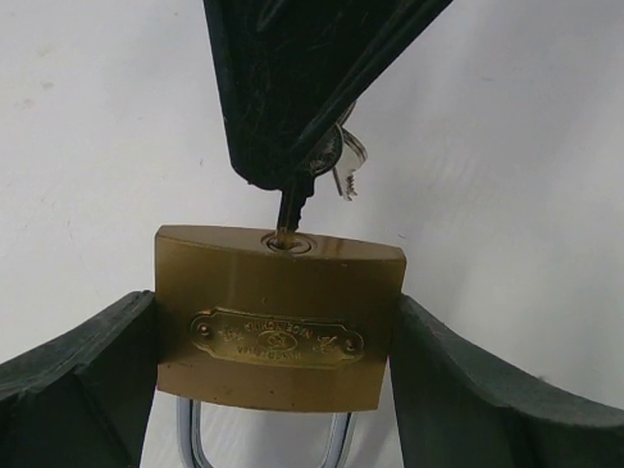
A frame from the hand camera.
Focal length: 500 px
<question>Locate a key and estimate the distance from the camera (cm).</question>
<answer>(292, 207), 13.5 cm</answer>
<question>How far does the camera sit from the steel shackle in cm? Leave out the unit.</question>
<answer>20.3</answer>
<question>Where in the image do you see the padlock, and how far from the camera (in cm)?</question>
<answer>(278, 327), 13.4 cm</answer>
<question>Of the spot at (442, 109) and the spot at (364, 331), which has the smaller depth?</question>
<answer>spot at (364, 331)</answer>
